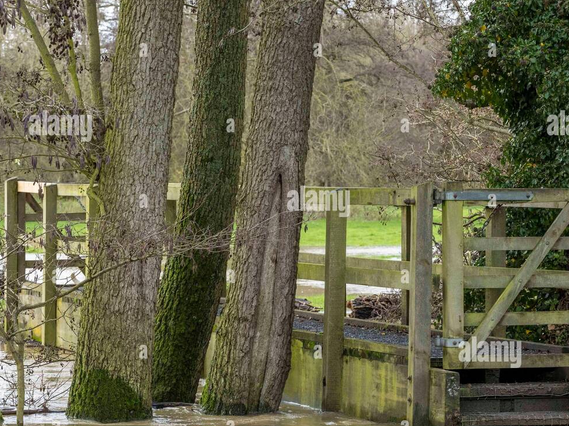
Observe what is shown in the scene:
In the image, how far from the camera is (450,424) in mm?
17464

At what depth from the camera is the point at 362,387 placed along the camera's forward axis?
20.1 metres

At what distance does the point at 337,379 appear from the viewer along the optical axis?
20.9 meters

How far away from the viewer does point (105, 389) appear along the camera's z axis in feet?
64.2

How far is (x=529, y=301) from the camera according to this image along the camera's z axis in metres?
22.2

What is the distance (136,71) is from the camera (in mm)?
19898

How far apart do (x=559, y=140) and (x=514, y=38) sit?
1.21 metres

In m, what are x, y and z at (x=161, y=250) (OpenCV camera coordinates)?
(-1.13, 0.34, 18.55)

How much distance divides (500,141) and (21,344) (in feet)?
46.3

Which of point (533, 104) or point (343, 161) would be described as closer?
point (533, 104)

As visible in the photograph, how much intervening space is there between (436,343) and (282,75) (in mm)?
4376

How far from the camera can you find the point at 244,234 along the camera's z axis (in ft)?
67.2

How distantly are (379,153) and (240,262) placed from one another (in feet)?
35.6

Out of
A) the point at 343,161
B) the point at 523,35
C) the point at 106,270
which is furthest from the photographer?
the point at 343,161

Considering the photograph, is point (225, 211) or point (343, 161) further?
point (343, 161)

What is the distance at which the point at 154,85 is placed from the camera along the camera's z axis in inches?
789

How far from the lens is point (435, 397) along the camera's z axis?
58.2ft

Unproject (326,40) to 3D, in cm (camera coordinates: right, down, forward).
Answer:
(136, -555, 6484)

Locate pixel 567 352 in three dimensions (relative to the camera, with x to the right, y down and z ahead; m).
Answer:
(2.74, 1.35, 19.48)

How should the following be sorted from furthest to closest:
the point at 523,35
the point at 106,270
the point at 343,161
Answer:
the point at 343,161 → the point at 523,35 → the point at 106,270

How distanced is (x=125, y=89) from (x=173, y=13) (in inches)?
38.1

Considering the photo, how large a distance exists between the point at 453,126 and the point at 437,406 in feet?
46.8

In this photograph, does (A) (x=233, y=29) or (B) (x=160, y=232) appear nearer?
(B) (x=160, y=232)
